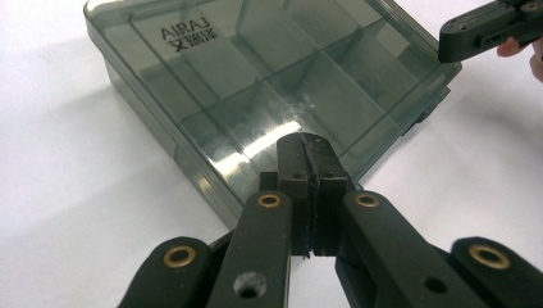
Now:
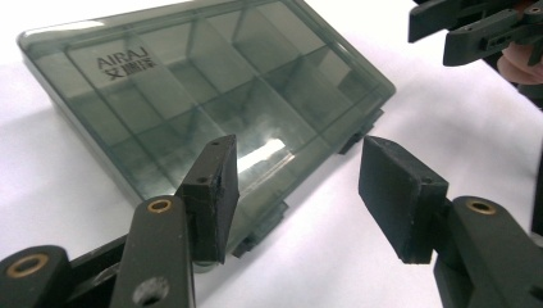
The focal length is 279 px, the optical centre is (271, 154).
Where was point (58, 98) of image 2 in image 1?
[126, 71]
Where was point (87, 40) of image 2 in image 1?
[149, 11]
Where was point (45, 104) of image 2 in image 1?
[104, 82]
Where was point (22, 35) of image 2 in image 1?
[87, 4]
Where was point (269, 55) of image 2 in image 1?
[327, 28]
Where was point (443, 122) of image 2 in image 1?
[502, 103]
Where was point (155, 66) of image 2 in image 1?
[217, 37]
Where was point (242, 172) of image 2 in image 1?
hidden
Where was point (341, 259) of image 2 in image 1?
hidden
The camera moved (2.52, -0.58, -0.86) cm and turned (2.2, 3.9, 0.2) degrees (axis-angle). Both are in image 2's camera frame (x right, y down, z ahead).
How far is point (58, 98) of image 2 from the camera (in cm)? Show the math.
Match in image 1: (126, 71)
Lens distortion: small
With the camera's turn undone = (126, 71) rotated by (-2.2, -3.9, -0.2) degrees = (102, 80)
Shift in x = 102 - 58 = 44 px
Pixels from centre = 102 - 271 = -169 px
Depth = (focal length * move right - pixels from centre * move ahead) / shift = (279 * 2.52 - (-169) * (-0.86)) / 44 = (703.08 - 145.34) / 44 = 557.74 / 44 = 12.7 cm
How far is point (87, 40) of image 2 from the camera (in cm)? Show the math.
Match in image 1: (149, 11)
Lens distortion: small
With the camera's turn undone = (149, 11) rotated by (-2.2, -3.9, -0.2) degrees = (128, 20)
Shift in x = 128 - 87 = 41 px
Pixels from centre = 128 - 271 = -143 px
Depth = (focal length * move right - pixels from centre * move ahead) / shift = (279 * 2.52 - (-143) * (-0.86)) / 41 = (703.08 - 122.98) / 41 = 580.1 / 41 = 14.1 cm
